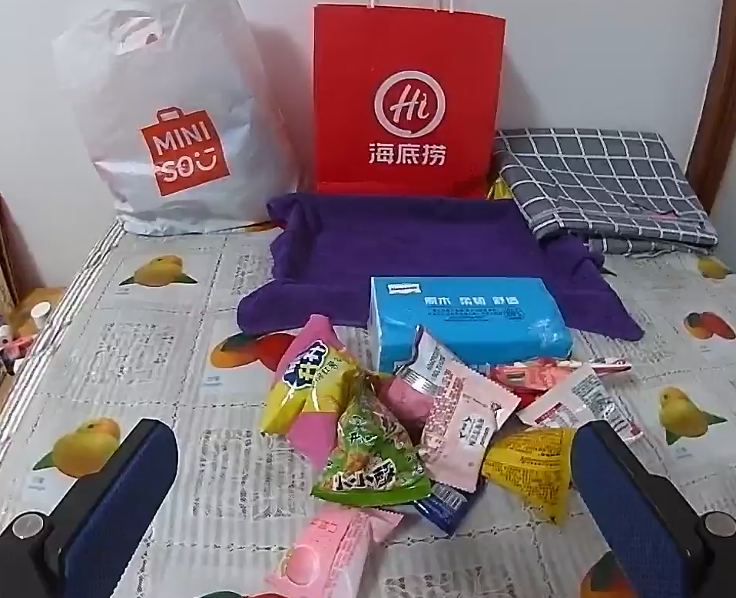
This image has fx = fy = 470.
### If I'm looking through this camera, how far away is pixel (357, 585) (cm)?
about 22.8 centimetres

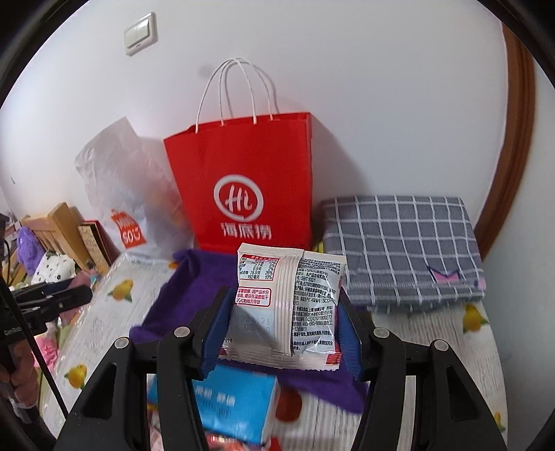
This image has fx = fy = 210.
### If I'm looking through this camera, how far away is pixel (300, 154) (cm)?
about 27.7 centimetres

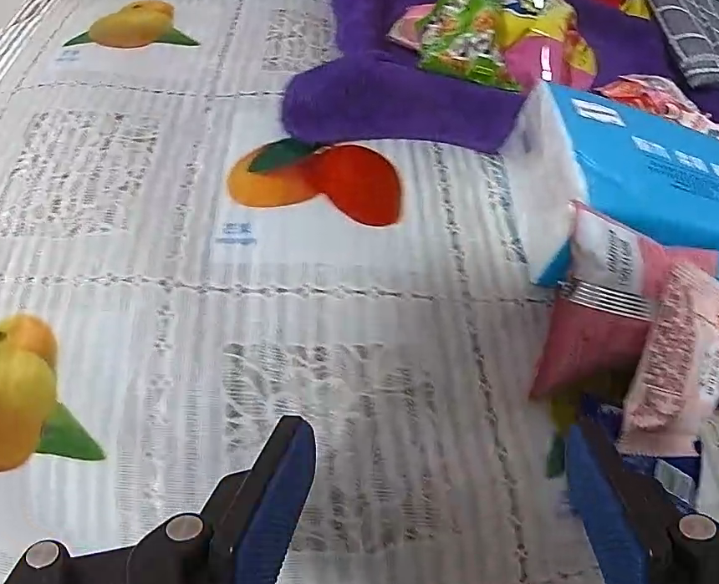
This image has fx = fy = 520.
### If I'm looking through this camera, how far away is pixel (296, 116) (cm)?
about 23.9 centimetres

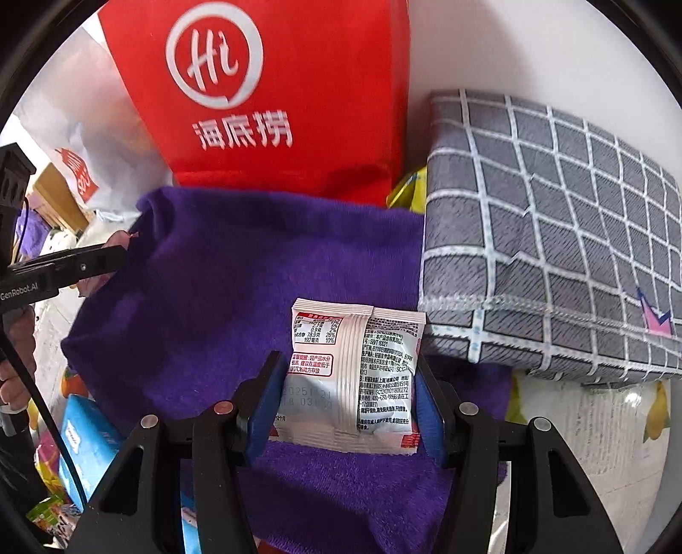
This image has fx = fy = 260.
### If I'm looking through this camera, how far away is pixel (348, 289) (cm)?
about 17.8 centimetres

